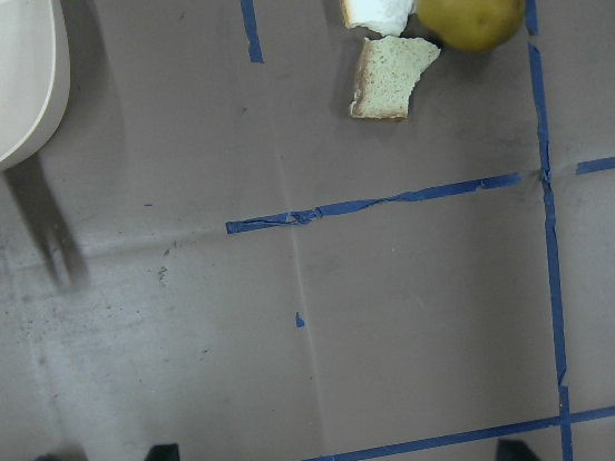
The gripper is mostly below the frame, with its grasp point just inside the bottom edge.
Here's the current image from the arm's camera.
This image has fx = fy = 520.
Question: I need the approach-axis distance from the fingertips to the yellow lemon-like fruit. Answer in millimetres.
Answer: 263 millimeters

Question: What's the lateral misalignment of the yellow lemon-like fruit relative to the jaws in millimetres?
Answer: right 119 millimeters

